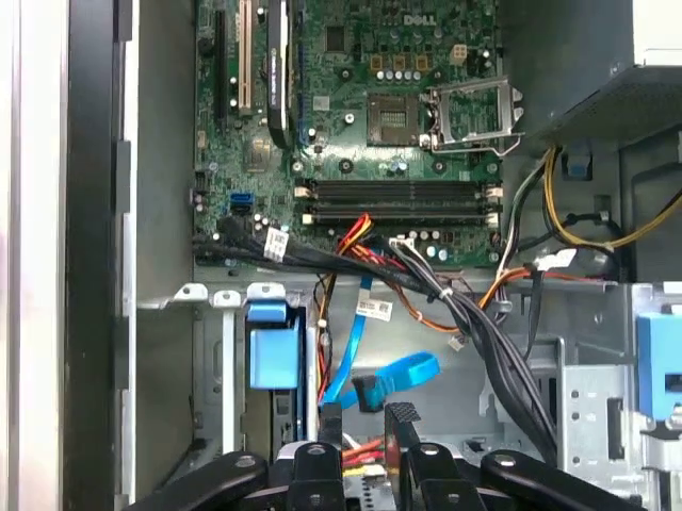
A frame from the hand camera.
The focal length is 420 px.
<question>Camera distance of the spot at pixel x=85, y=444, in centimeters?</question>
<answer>17.3 cm</answer>
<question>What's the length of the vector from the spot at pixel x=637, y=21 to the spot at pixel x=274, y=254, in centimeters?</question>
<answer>22.5 cm</answer>
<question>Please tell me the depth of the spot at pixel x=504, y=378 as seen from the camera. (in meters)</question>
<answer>0.232 m</answer>
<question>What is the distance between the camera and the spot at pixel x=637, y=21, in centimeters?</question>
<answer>20.3 cm</answer>
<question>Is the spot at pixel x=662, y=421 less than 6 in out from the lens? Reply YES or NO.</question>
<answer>NO</answer>
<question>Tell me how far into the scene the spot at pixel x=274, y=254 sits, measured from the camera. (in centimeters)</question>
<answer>26.4 cm</answer>
